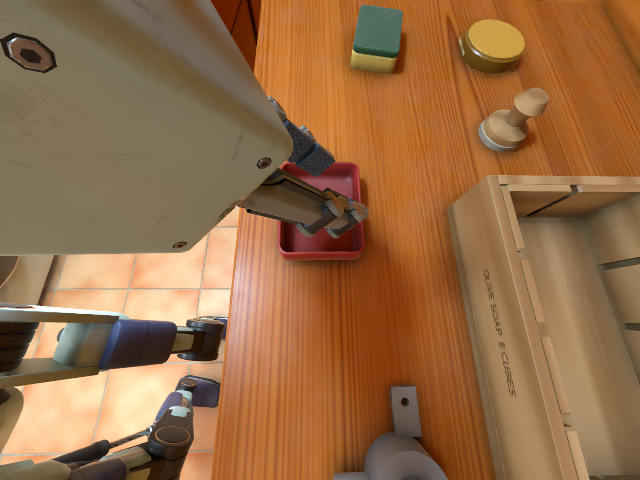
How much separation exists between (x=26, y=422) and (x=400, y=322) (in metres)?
1.556

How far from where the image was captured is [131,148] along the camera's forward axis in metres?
0.045

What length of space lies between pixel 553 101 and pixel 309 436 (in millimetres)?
539

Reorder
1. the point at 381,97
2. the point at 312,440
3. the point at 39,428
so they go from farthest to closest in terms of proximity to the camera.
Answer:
1. the point at 39,428
2. the point at 381,97
3. the point at 312,440

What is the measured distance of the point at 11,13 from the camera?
0.026 m

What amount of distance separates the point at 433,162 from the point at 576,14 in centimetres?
42.7

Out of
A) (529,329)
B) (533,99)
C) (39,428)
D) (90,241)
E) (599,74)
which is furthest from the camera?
(39,428)

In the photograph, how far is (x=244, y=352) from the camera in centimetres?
24.4

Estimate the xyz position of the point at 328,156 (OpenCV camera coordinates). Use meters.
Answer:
(0.007, -0.072, 0.212)

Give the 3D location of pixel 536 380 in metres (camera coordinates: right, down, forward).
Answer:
(0.158, 0.103, 0.179)

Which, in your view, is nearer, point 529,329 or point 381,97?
point 529,329

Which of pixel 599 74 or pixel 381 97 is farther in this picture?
pixel 599 74

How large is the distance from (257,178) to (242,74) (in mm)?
27

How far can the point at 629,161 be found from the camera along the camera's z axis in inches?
13.01

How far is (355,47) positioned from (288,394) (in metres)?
0.436

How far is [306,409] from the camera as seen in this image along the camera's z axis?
231 mm

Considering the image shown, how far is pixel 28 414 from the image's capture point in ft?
3.178

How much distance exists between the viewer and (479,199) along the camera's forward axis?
0.789 feet

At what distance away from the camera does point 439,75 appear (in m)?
0.370

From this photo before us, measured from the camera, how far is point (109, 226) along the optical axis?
0.059 m

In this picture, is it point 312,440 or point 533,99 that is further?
point 533,99

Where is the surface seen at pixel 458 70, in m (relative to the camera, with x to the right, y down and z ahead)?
(0.212, -0.260, 0.375)

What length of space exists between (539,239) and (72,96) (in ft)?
1.221
